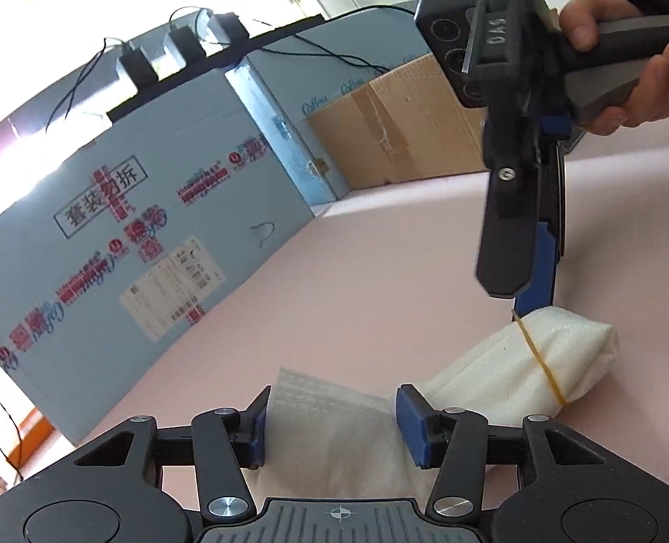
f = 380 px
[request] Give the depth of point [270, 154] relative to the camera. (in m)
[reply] 0.543 m
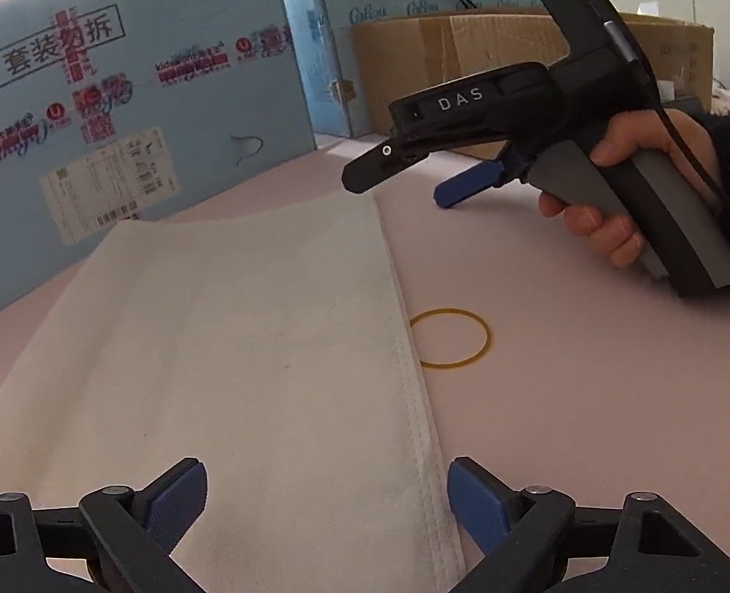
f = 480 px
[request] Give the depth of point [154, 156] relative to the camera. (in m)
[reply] 0.433 m
